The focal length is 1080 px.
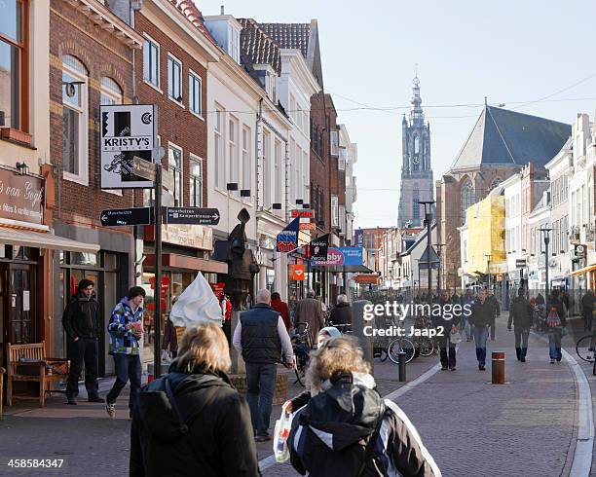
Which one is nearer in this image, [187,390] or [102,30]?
[187,390]

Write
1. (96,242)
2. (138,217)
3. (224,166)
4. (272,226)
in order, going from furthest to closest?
1. (272,226)
2. (224,166)
3. (96,242)
4. (138,217)

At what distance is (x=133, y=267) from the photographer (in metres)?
21.2

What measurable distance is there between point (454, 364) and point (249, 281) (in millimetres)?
7124

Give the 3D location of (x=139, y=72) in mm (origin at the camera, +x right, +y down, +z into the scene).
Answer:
(-3258, -3419, 22156)

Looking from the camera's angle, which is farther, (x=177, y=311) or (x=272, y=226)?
(x=272, y=226)

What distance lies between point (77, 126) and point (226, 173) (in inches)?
467

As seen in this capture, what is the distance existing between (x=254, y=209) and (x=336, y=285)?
2705 cm

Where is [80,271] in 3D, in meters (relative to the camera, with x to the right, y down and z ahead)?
(-3.84, 0.58, 19.00)

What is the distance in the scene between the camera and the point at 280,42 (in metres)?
52.2

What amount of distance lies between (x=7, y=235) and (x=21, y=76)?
11.3ft

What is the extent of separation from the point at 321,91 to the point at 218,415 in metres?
50.1

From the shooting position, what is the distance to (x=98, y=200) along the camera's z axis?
64.6ft

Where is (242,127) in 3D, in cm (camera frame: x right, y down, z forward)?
(-172, -342, 3300)

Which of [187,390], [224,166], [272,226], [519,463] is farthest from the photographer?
[272,226]

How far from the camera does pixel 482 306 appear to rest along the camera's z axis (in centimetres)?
2434

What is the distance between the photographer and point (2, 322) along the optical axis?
1589cm

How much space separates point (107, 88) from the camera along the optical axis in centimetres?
2045

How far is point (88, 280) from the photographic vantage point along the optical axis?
15.8 meters

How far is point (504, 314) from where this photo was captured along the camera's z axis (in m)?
64.4

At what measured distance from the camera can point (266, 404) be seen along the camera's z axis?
38.8 ft

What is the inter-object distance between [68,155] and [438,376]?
857 centimetres
